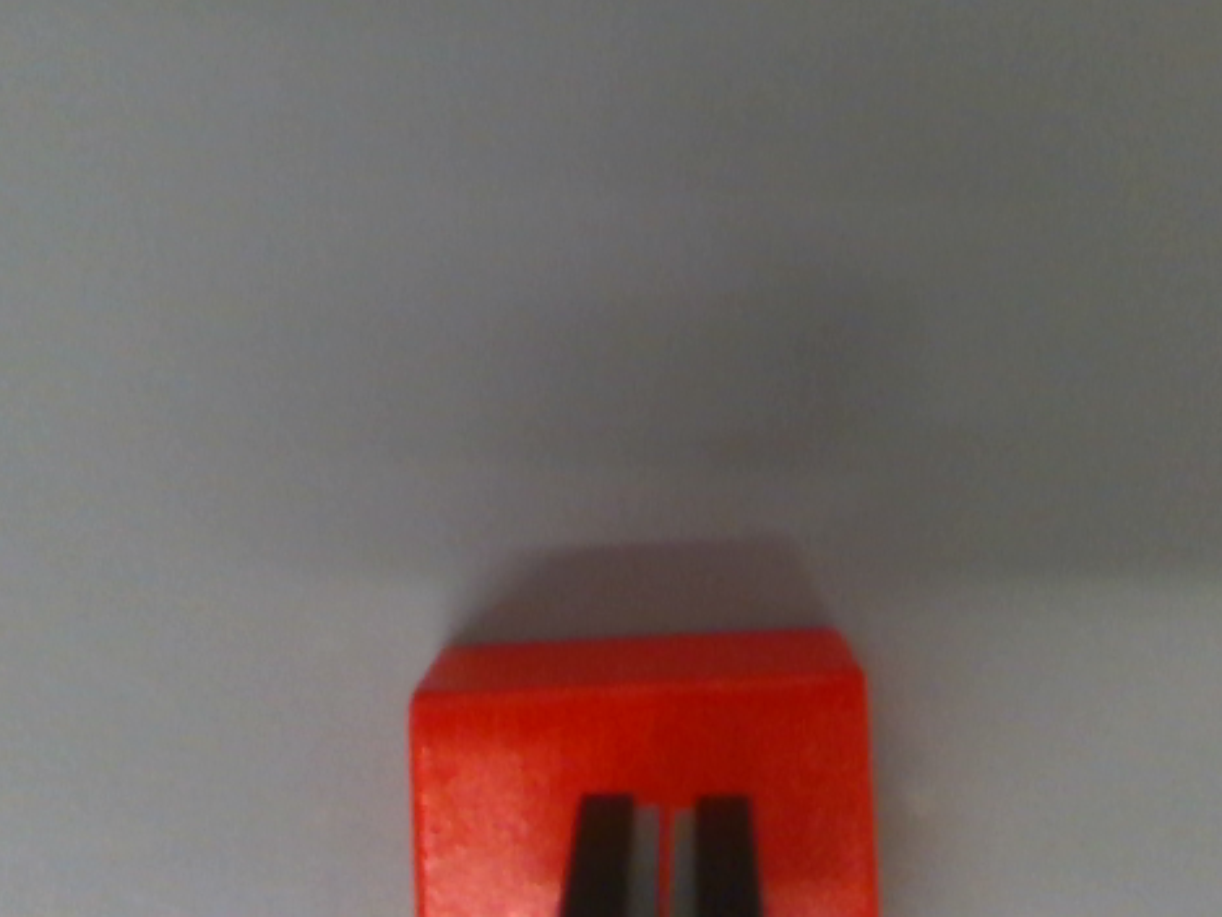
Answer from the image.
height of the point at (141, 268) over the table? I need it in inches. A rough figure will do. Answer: 0
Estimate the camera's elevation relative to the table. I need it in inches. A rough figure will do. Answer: 7
